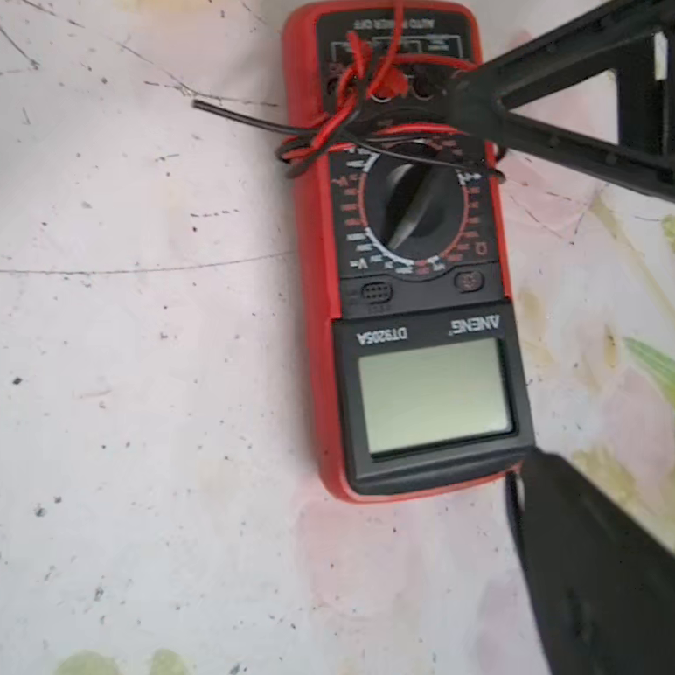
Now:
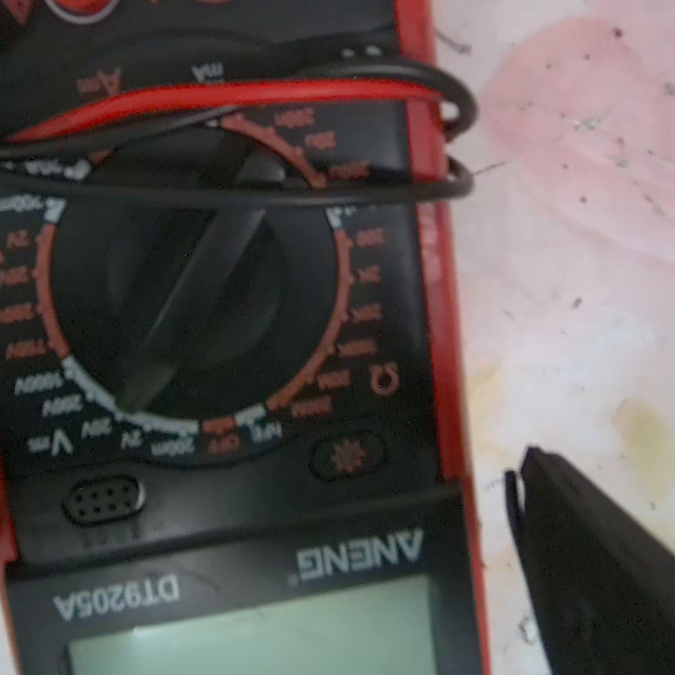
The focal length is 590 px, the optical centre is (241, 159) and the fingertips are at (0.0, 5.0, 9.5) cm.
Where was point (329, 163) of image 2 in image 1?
[462, 159]
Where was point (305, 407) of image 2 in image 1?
[452, 257]
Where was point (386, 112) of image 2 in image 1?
[478, 144]
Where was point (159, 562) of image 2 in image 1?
[398, 321]
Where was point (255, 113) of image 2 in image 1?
[436, 139]
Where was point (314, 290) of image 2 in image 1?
[457, 208]
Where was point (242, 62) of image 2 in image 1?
[431, 120]
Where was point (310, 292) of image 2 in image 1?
[455, 209]
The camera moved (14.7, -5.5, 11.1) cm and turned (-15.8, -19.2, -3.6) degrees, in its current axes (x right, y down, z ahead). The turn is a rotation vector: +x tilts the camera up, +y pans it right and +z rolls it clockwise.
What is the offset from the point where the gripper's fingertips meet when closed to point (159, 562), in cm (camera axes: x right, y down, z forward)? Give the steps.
Match in image 1: (398, 321)
Lens distortion: small
With the camera's turn undone = (398, 321) rotated by (15.8, 19.2, 3.6) degrees = (621, 182)
Parallax in x = 621 - 159 = 462 px
Pixels from centre = 621 - 241 = 380 px
Depth = (focal length * move right - pixels from centre * move ahead) / parallax = (590 * 14.7 - 380 * 11.1) / 462 = (8673 - 4218) / 462 = 4455 / 462 = 9.6 cm
Right of the camera ~ -1.3 cm
Down from the camera ~ 6.2 cm
Offset = (right, down, depth) - fingertips = (-1.3, 6.2, 9.6) - (0.0, 5.0, 9.5) = (-1.3, 1.2, 0.1) cm
Is that point where the fingertips would close? maybe
